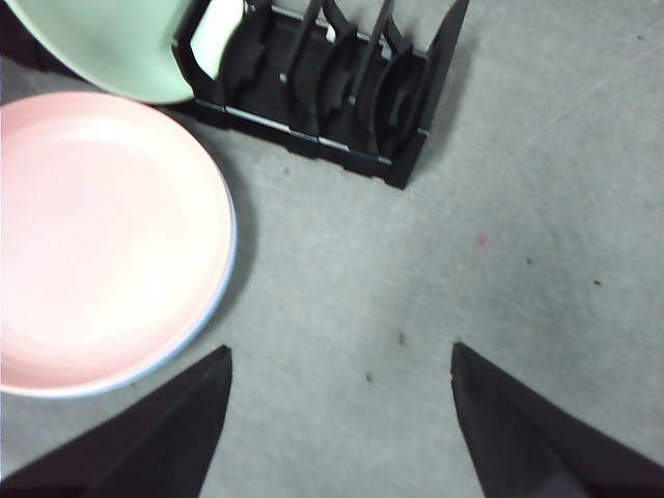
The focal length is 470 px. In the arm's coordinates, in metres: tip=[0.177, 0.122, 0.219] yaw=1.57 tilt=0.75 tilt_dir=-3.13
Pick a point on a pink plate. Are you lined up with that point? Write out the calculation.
Pink plate: at (118, 217)
Going straight down, the gripper lands at: (340, 404)
Offset right in the picture ~ -0.161 m
Offset up in the picture ~ 0.125 m
Picture right, in the arm's axes = (cos(yaw), sin(yaw)) = (cos(1.57), sin(1.57)) = (0.001, 1.000)
Picture up, in the arm's axes = (-sin(yaw), cos(yaw)) = (-1.000, 0.001)
Move = offset right * picture right + offset up * picture up = -0.161 * (0.001, 1.000) + 0.125 * (-1.000, 0.001) = (-0.125, -0.161) m
Goal = tip + move = (0.177, 0.122) + (-0.125, -0.161) = (0.052, -0.039) m
Distance to move = sqrt((-0.125)**2 + (-0.161)**2) = 0.204 m
Lined up (within 0.02 m)? 0.204 >= 0.02, so no
